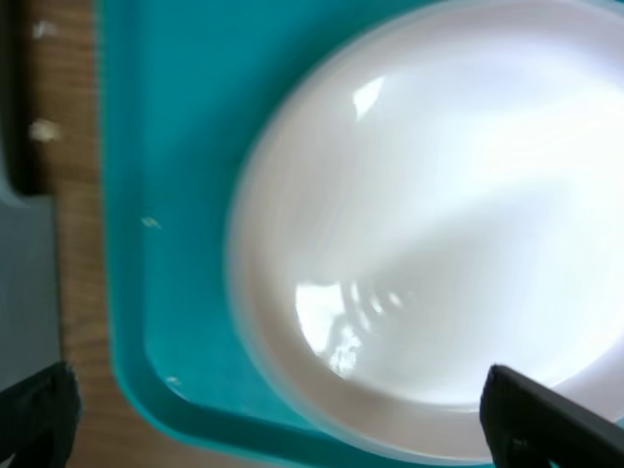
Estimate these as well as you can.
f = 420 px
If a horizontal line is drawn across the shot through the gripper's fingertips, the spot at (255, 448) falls below it.
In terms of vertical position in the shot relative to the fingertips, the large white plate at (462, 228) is further up.
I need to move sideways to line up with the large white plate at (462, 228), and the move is 8.1 centimeters right.
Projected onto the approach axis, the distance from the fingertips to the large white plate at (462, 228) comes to 10.0 centimeters.
